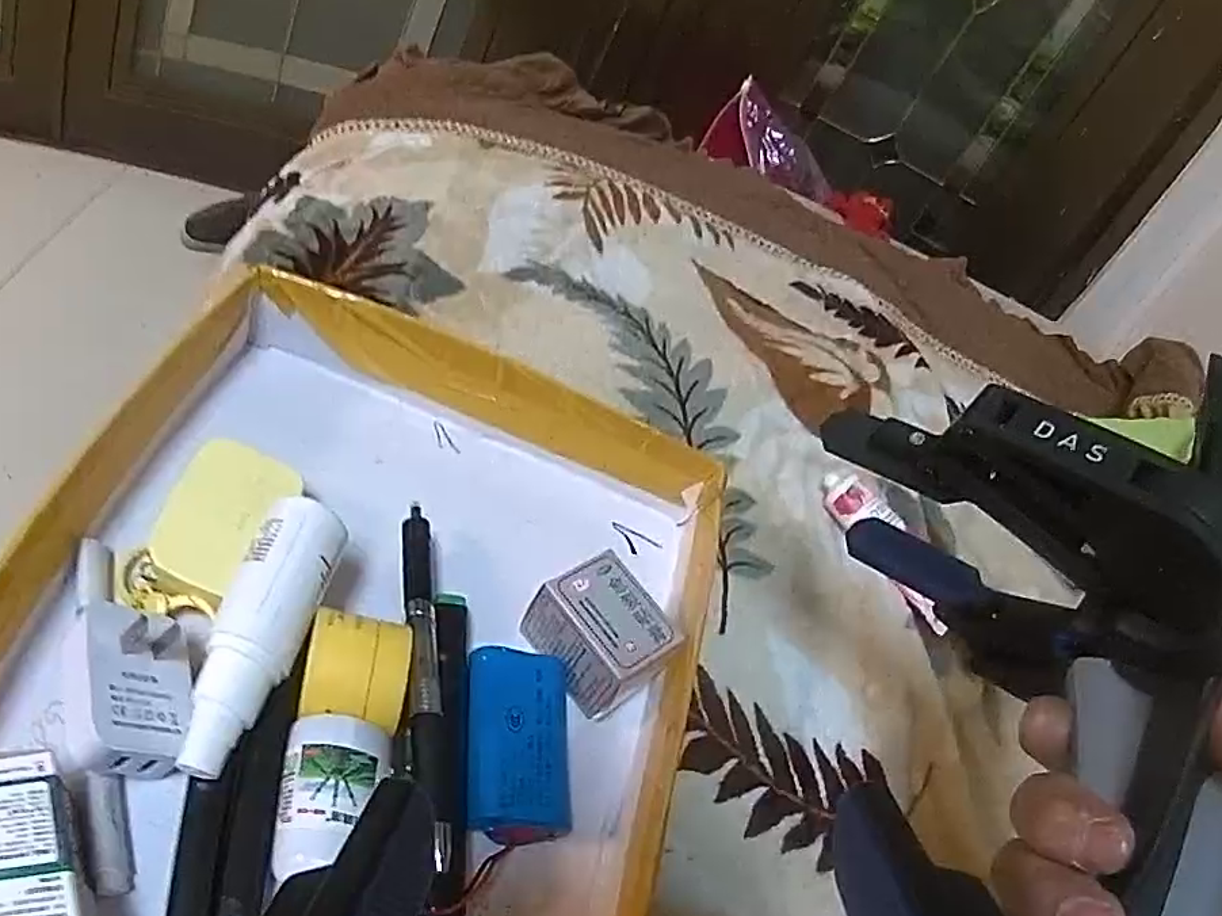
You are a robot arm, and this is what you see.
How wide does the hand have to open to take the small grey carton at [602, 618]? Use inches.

1.5

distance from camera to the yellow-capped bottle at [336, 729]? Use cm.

23.3

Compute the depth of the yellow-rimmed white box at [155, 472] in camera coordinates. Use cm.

28.7

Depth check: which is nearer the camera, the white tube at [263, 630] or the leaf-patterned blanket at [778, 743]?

white tube

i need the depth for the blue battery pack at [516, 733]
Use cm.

27.2

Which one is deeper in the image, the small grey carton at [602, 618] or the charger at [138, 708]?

small grey carton

